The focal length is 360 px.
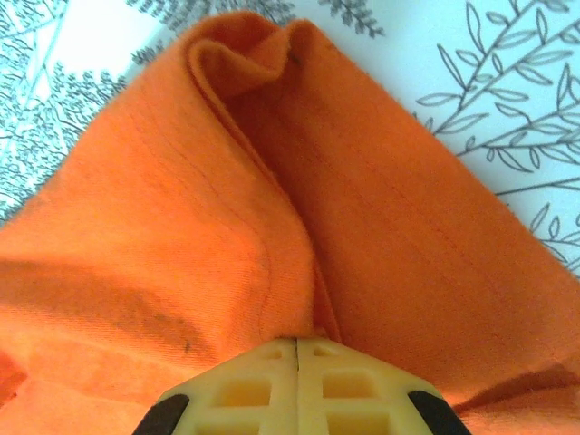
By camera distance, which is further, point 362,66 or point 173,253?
point 173,253

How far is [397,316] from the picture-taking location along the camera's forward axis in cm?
8.4

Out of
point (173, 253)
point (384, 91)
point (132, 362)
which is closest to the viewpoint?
point (384, 91)

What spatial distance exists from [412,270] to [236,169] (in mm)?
46

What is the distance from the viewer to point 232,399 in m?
0.071

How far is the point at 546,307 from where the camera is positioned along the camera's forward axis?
72 millimetres

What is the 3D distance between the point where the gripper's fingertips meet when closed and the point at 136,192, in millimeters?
60

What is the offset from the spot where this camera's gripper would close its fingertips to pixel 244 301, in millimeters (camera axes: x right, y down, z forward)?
(-14, -13, 1)

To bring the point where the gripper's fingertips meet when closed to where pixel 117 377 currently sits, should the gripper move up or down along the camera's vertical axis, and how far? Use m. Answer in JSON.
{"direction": "down", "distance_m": 0.027}

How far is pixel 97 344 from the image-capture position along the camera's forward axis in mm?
116

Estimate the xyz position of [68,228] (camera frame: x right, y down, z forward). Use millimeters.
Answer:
(-73, 4, 115)

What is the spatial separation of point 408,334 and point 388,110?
5.2cm

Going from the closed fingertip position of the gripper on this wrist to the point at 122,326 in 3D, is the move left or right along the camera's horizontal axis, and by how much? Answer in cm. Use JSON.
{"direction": "left", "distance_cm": 5.5}

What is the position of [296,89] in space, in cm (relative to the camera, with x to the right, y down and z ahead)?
(0.1, -2.9, 7.9)

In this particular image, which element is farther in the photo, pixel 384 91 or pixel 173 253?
pixel 173 253

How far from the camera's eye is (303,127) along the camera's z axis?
0.081 m

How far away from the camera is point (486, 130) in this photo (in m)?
0.070

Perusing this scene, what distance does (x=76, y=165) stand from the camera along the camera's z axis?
102 mm

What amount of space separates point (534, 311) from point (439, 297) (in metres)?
0.019

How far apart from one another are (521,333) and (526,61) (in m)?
0.055

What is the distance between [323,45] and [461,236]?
50 millimetres

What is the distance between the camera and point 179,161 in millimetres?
83

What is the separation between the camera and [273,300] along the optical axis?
0.089 metres

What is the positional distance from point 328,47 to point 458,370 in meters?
0.079

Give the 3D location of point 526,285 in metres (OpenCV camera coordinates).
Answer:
(0.048, 0.014, 0.072)

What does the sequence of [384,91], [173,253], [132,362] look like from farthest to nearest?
[132,362]
[173,253]
[384,91]

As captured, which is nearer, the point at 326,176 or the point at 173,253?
the point at 326,176
